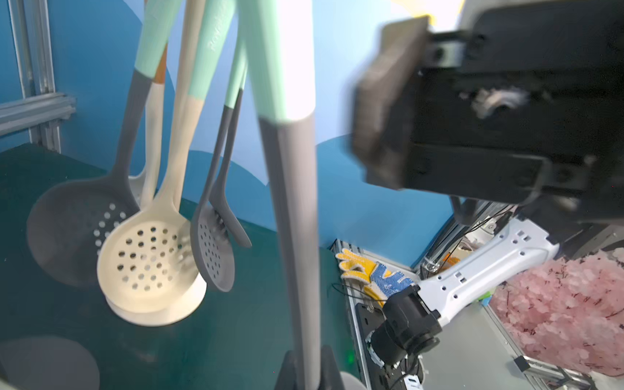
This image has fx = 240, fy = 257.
the surface at (345, 50) distance from lens (centimetres) = 49.7
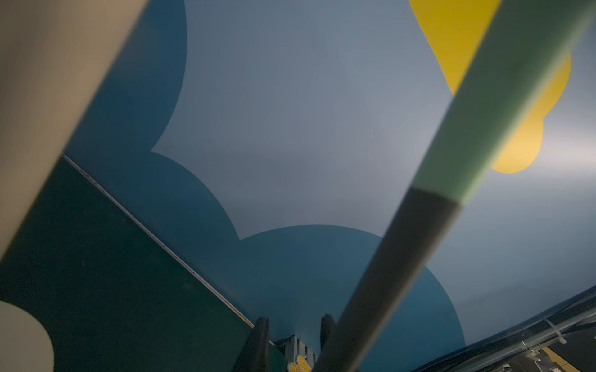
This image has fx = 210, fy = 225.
the surface at (524, 315) distance from lens (centimetres) = 45.4
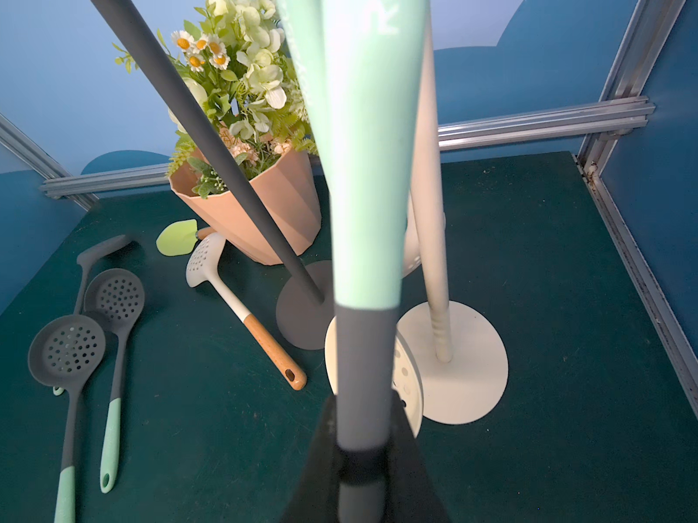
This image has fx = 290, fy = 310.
the surface at (371, 506) distance from lens (centimetres) = 7.5
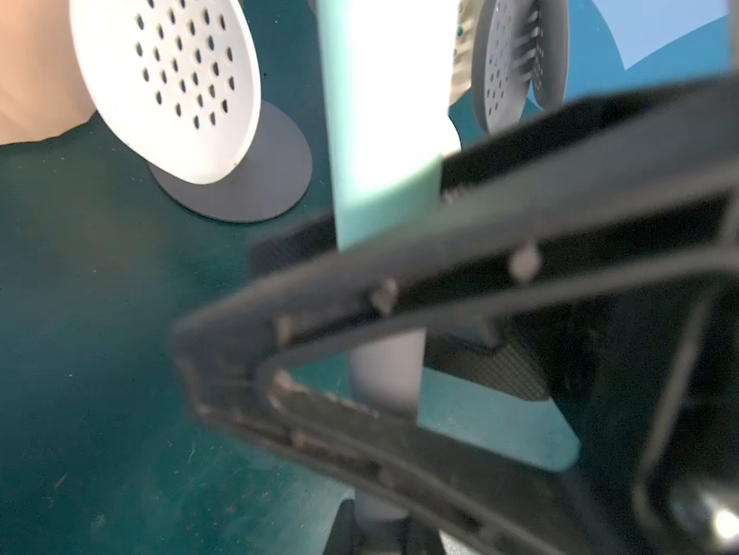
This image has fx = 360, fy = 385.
the surface at (124, 184) distance from lens (centimetres) = 28.6
